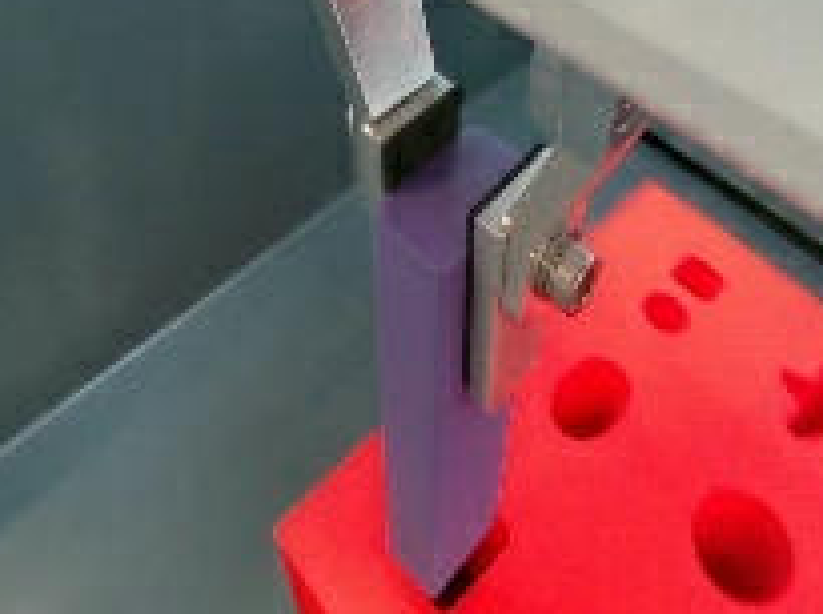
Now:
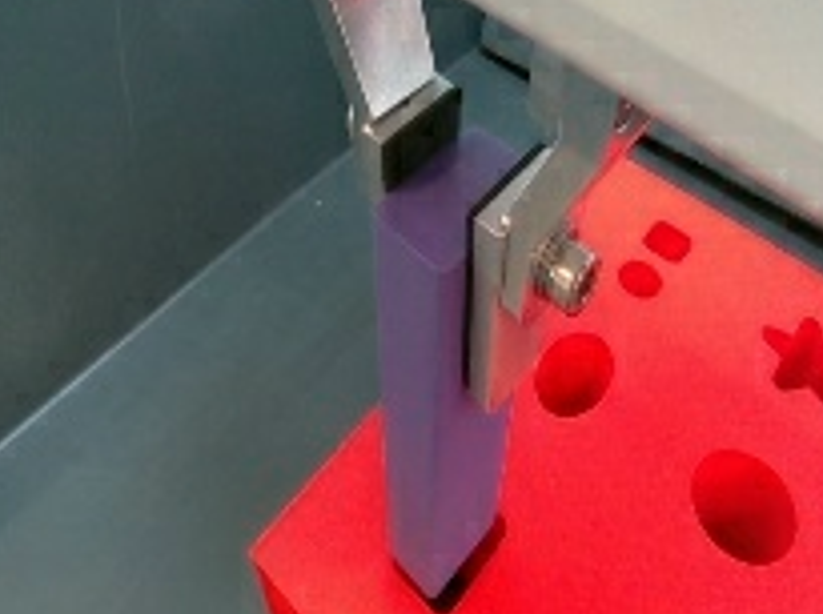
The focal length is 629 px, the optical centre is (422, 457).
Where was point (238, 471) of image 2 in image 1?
[274, 453]
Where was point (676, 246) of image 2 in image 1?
[707, 283]
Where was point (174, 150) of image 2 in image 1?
[234, 147]
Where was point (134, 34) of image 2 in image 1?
[203, 40]
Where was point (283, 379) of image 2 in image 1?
[321, 371]
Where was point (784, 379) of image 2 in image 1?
[799, 426]
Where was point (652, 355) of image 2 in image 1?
[668, 388]
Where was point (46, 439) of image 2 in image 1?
[105, 404]
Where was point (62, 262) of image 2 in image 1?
[127, 245]
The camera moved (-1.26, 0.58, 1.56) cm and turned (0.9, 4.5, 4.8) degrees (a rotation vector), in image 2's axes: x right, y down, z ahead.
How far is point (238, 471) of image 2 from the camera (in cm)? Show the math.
Same point in image 1: (274, 453)
Lens distortion: small
With the camera's turn undone = (274, 453) rotated by (-0.9, -4.5, -4.8) degrees = (221, 478)
Shift in x = 221 - 238 = -17 px
Pixels from centre = 221 - 422 = -201 px
Depth = (focal length × move right - pixels from centre × move ahead) / shift = (629 × (-1.26) - (-201) × 1.56) / (-17) = (-792.54 - (-313.56)) / (-17) = -478.98 / (-17) = 28.2 cm
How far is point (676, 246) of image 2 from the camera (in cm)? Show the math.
Same point in image 1: (707, 283)
Lens distortion: small, but non-square pixels can throw off triangulation
Depth by eye ≈ 28.3 cm
